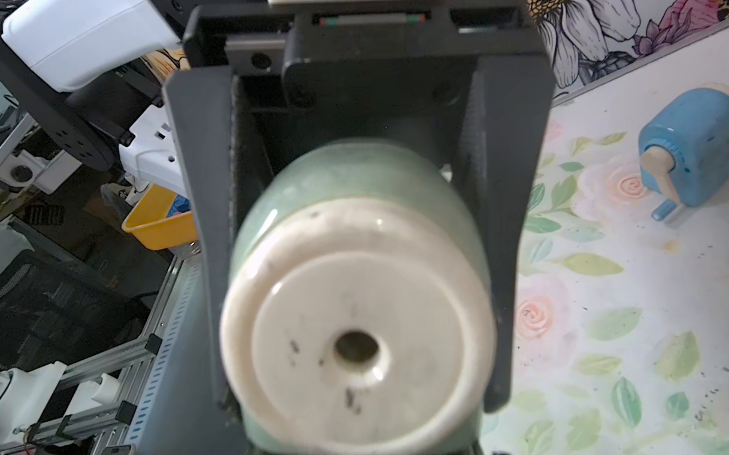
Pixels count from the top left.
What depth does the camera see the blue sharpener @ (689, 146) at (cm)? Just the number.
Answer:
34.5
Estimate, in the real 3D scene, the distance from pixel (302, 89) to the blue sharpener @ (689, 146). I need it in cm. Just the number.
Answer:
37.7
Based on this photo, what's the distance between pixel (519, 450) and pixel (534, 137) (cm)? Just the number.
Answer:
33.0
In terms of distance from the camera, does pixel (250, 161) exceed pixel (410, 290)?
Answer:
yes
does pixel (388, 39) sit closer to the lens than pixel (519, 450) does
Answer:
yes
